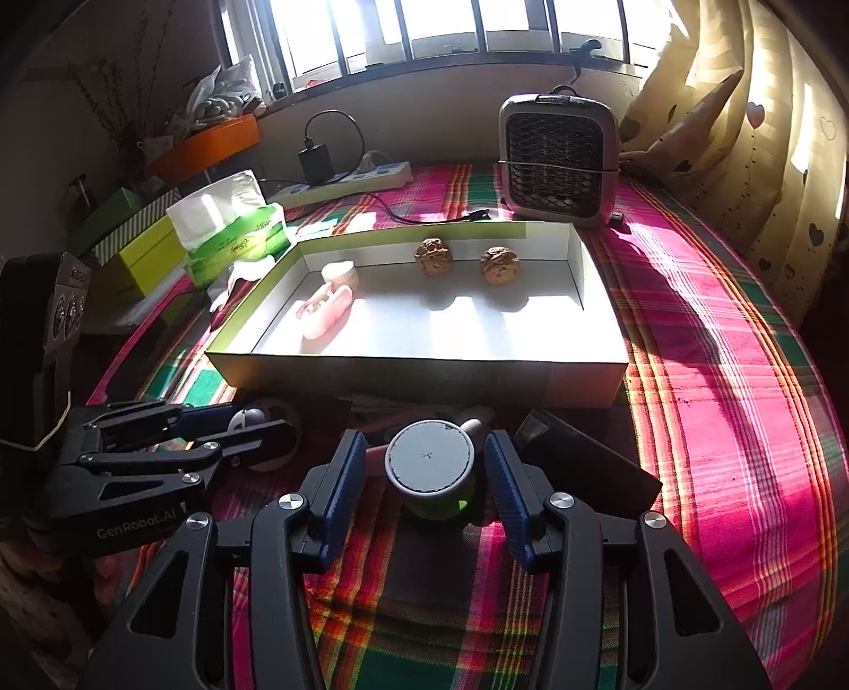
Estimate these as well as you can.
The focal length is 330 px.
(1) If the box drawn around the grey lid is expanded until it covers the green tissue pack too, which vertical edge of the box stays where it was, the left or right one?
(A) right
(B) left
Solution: A
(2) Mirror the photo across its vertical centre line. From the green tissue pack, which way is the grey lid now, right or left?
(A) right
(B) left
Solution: B
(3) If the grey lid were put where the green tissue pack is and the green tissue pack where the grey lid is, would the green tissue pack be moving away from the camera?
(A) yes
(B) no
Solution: B
